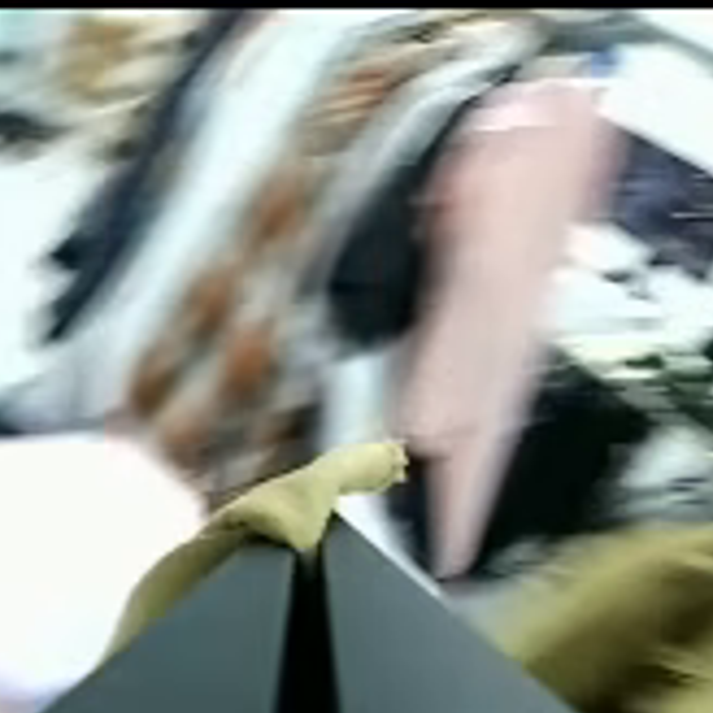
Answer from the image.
Operator: the depth at the point at 23,541?
Robot: I'd estimate 1.085 meters.
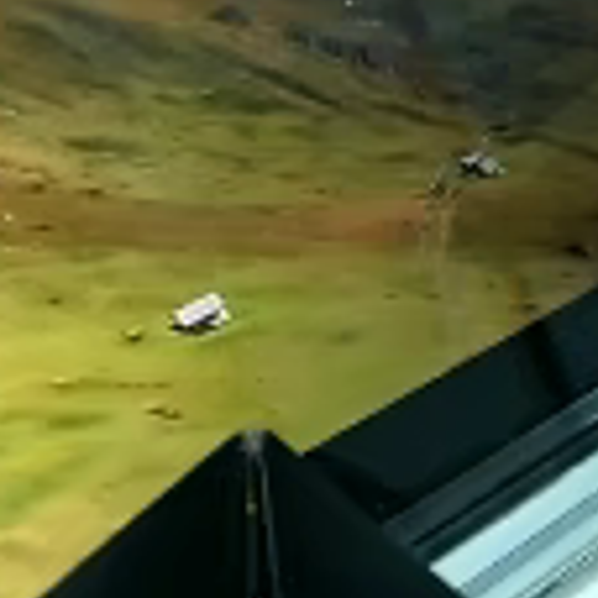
Operator: the depth at the point at 474,217?
Robot: I'd estimate 0.530 meters.
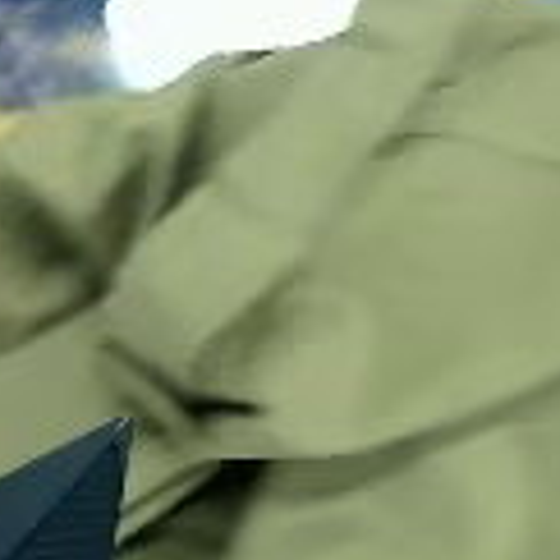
Operator: the depth at the point at 2,75?
Robot: I'd estimate 0.418 meters.
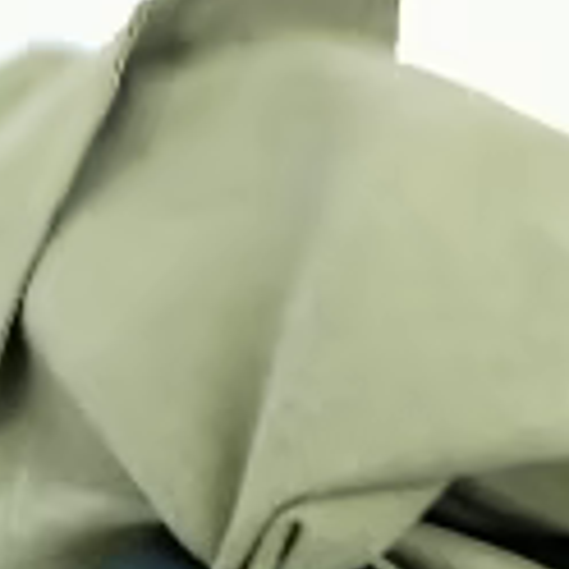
Operator: the depth at the point at 502,39?
Robot: I'd estimate 0.474 meters.
